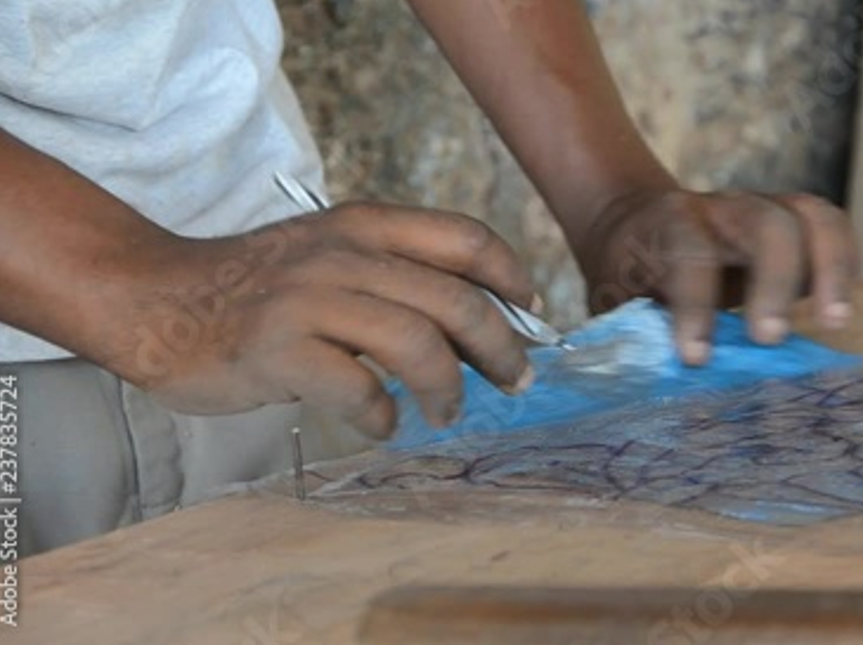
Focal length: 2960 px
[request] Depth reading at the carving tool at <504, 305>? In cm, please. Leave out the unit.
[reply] 113.3
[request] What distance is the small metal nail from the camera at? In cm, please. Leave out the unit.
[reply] 111.3
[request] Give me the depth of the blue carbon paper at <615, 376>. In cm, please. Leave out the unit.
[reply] 120.8
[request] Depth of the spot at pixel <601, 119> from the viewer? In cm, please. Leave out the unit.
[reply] 138.9
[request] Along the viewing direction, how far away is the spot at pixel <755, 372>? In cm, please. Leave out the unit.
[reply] 122.0
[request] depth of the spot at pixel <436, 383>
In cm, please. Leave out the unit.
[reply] 108.3
